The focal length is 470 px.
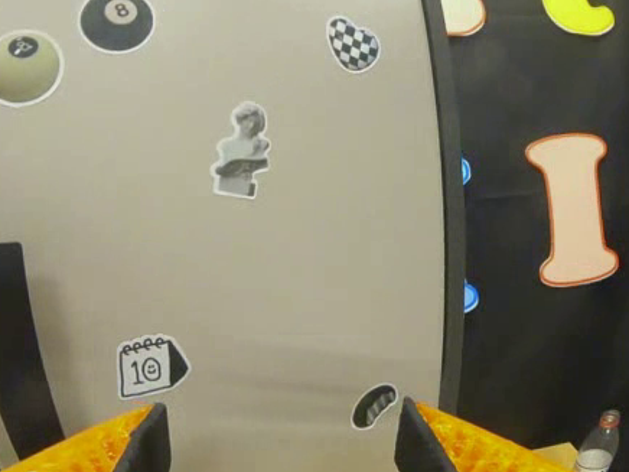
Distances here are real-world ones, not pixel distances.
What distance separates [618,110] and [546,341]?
544 mm

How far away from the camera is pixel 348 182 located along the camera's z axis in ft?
1.04

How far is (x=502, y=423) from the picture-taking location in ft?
2.68

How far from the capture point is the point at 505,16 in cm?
76.8

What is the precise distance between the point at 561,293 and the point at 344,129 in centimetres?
69.4

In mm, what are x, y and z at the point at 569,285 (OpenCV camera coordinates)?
(486, 112, 789)

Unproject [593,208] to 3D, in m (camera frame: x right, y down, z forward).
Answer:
(0.537, -0.053, 0.775)

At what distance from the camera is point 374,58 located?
0.32 meters

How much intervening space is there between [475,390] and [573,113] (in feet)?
2.10

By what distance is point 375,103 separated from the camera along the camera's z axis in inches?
12.80

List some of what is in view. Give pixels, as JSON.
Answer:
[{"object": "checkered heart-shaped sticker", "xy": [352, 45]}, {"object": "small grey statue sticker", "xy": [241, 150]}, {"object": "black eight-ball sticker", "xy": [114, 19]}, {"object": "small clear plastic bottle", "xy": [596, 445]}, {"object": "calendar sticker", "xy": [150, 365]}, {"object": "long black vertical handle strip", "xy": [6, 345]}]

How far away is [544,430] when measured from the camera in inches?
31.77

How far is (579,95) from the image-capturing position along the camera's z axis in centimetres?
76.5

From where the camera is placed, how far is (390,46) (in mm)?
331

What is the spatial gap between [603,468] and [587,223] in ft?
1.69

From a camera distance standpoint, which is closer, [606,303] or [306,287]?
[306,287]
